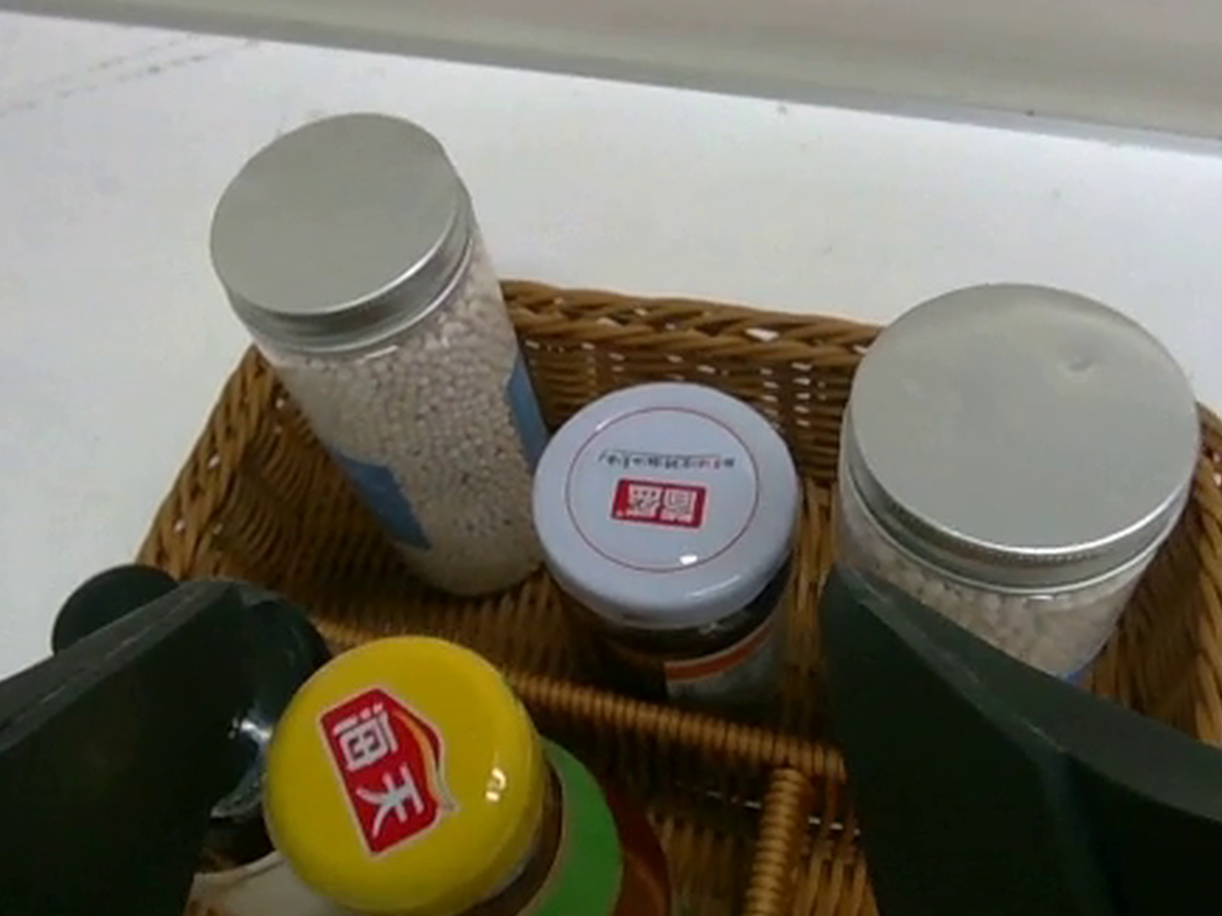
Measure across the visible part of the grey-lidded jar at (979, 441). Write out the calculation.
Real size: about 5.6 cm
Endpoints: (854, 380), (1166, 534)
Size in pixels = sqrt((1166 - 854)^2 + (534 - 380)^2) = 348 px
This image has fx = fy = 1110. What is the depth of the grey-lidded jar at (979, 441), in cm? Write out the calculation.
Distance from the camera = focal length * real size / size in pixels = 1110 * 5.6 / 348 = 17.9 cm
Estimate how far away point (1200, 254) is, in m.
0.398
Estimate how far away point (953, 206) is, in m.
0.427
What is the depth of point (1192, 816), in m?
0.065
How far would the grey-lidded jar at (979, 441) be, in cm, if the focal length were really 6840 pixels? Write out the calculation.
Distance from the camera = focal length * real size / size in pixels = 6840 * 5.6 / 348 = 110.1 cm
